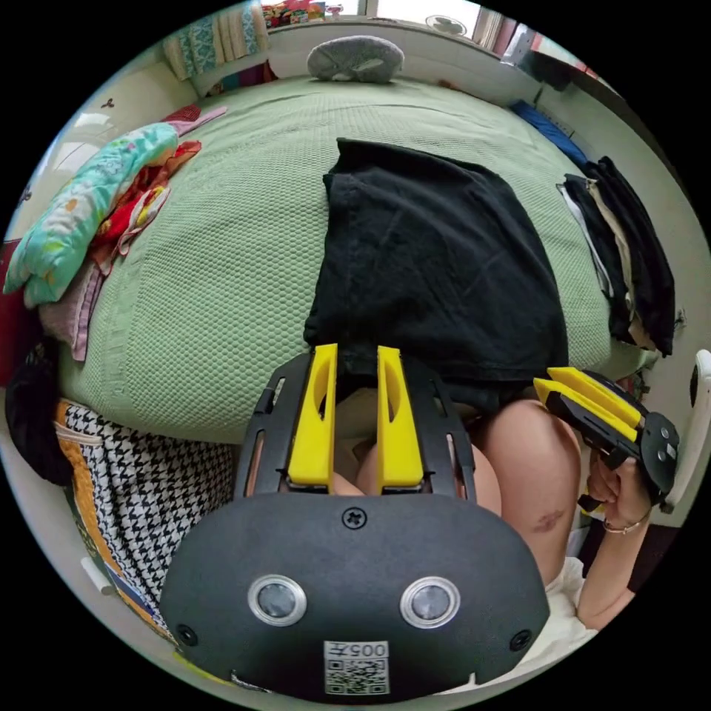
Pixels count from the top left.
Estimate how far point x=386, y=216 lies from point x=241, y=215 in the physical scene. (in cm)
The distance is about 18.1 centimeters.
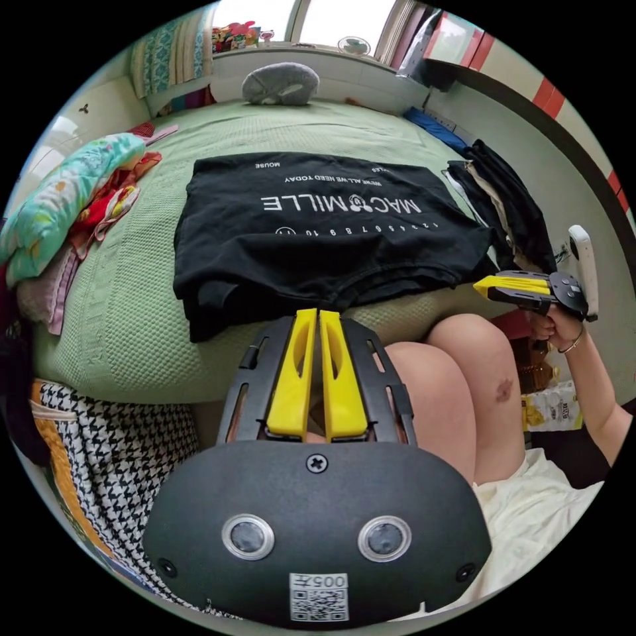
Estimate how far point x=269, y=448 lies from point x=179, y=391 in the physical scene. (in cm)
The distance is about 23.4 centimeters.
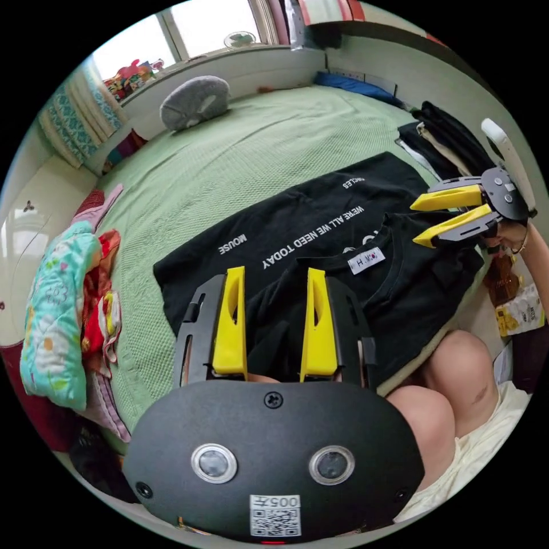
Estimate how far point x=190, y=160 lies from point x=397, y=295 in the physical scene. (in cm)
The distance is about 63.8 centimeters.
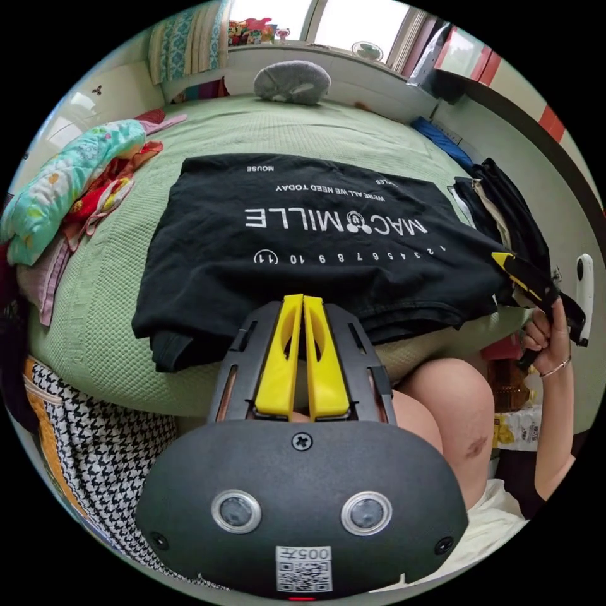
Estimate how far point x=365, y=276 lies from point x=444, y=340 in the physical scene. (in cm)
The distance is about 17.9 centimeters.
